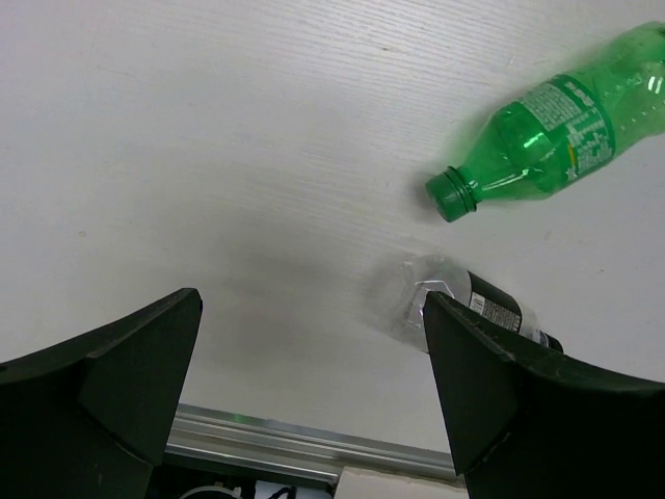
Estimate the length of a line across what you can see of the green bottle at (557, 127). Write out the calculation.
Real span ≈ 5.6 cm
Edges: (534, 89), (586, 175)
Span in the image = √((586 − 534)² + (175 − 89)²) = 100 px
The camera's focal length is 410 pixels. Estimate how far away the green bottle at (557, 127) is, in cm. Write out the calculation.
Depth = focal length × real span / span in the image = 410 × 5.6 / 100 = 23.0 cm
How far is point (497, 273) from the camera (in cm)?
30.0
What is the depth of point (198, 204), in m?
0.285
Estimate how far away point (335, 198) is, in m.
0.283
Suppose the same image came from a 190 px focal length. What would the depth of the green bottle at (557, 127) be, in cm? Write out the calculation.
Depth = focal length × real span / span in the image = 190 × 5.6 / 100 = 10.6 cm
